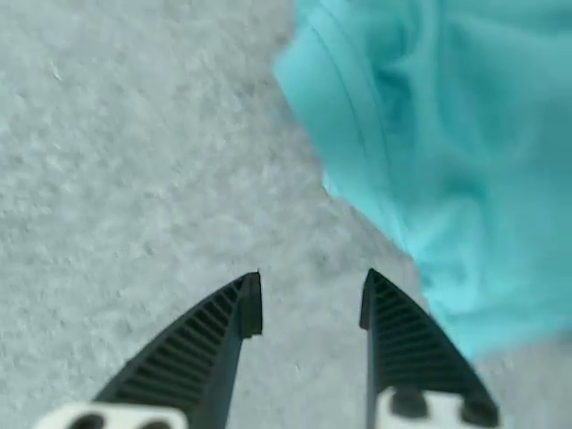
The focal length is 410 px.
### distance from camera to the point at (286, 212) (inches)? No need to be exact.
8 in

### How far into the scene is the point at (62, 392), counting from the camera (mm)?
256 mm

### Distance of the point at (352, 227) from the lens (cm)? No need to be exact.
20 cm

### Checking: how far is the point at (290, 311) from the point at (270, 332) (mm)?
18 mm

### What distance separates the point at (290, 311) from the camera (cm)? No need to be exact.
22 cm

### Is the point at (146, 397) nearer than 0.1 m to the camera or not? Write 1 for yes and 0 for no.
1

